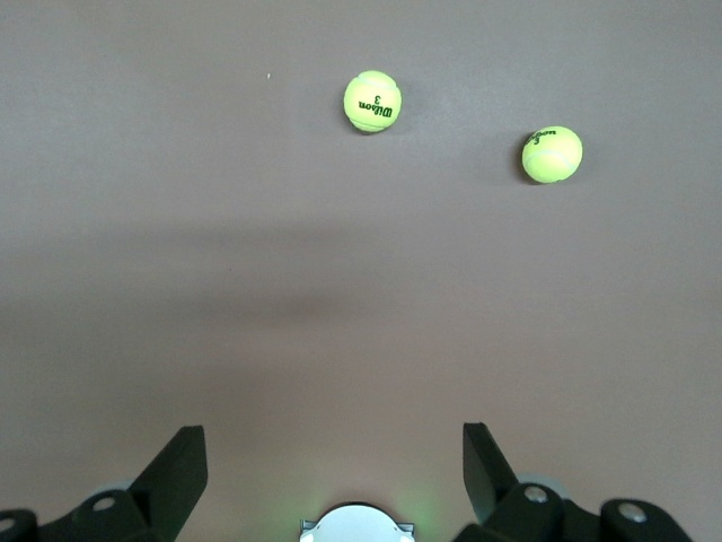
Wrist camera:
Measured across, the tennis ball at x=372, y=98 comes to 6.6 centimetres.
The distance from the camera to the tennis ball at x=372, y=98 comes out to 49.7 centimetres.
